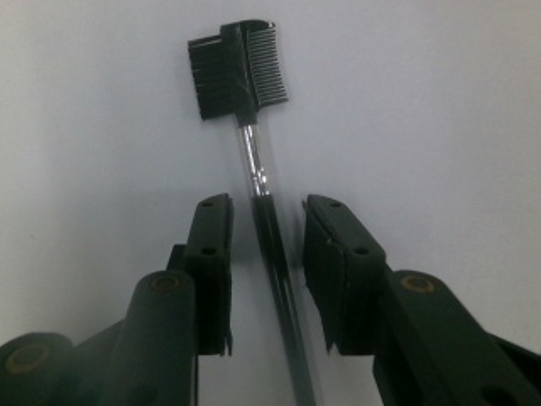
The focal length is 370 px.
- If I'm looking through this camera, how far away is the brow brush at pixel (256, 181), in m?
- Depth: 0.11 m.
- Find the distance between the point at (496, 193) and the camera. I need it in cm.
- It's about 11 cm away.
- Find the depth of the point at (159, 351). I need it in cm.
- 5 cm.
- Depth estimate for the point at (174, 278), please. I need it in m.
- I'd estimate 0.06 m.
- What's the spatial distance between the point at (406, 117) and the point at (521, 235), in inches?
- Estimated: 2 in.
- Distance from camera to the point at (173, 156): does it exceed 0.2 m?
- No
